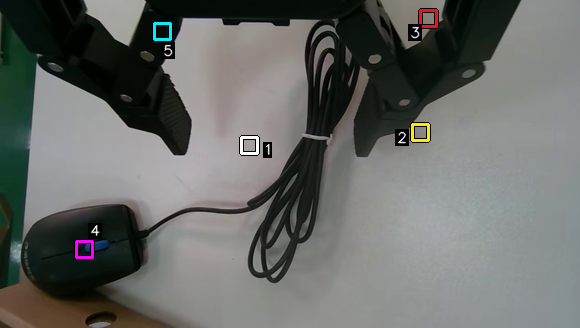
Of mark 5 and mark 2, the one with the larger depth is mark 2.
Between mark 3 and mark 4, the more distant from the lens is mark 4.
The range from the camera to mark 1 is 19 cm.
